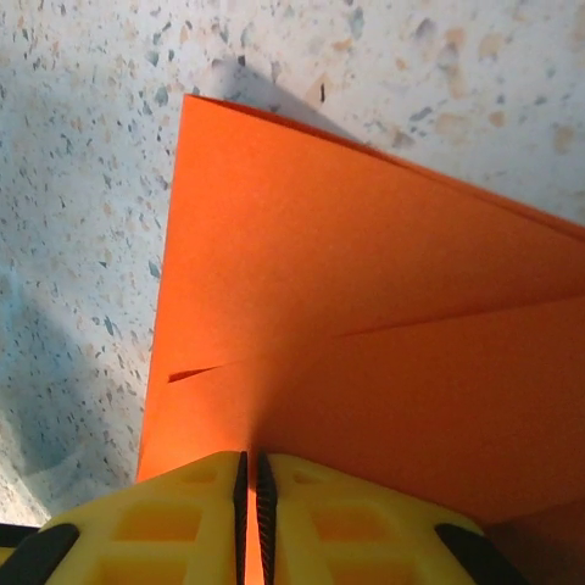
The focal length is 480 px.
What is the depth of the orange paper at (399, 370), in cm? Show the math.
Actual span ≈ 4.6 cm
Edge pixels: (385, 484), (425, 169)
Span in pixels = √((425 − 385)² + (484 − 169)²) = 318 px
Depth = focal length × actual span ÷ span in pixels = 480 × 4.6 ÷ 318 = 6.9 cm
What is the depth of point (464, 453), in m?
0.063
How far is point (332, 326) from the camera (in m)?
0.072
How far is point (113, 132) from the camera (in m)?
0.102
